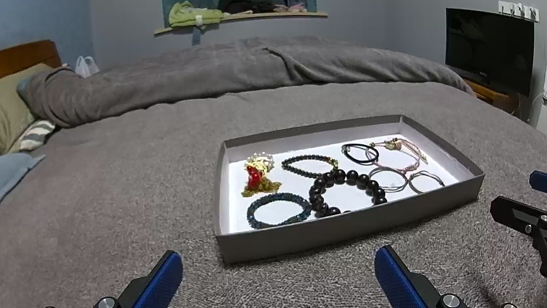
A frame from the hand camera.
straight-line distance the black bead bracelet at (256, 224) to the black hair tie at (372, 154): 7.7 in
